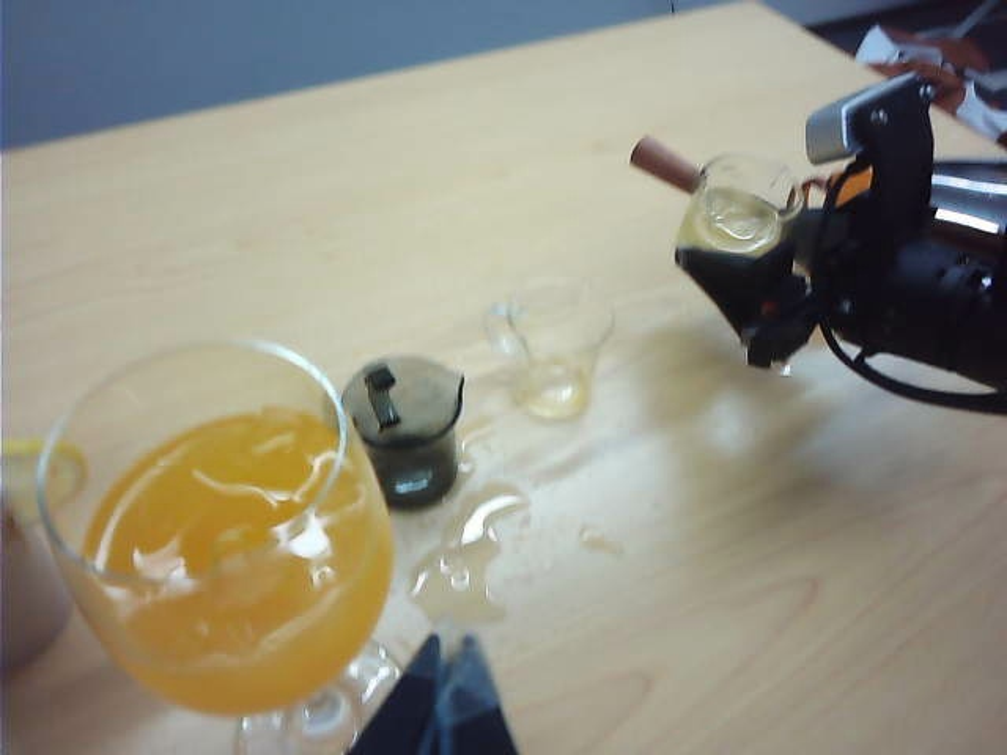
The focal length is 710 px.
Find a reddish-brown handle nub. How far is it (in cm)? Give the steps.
Pixel: (652, 156)
Edges: (634, 146), (699, 182)
Size in the image = √((699 − 634)² + (182 − 146)²) = 74 px
Physical size ≈ 4.5 cm
Distance from the camera = focal length × physical size ÷ size in the image = 710 × 4.5 ÷ 74 = 43.2 cm
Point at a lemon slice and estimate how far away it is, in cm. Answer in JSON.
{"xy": [22, 452], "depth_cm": 25.8}
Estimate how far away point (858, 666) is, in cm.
33.5
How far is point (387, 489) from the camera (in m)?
0.364
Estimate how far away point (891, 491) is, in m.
0.401
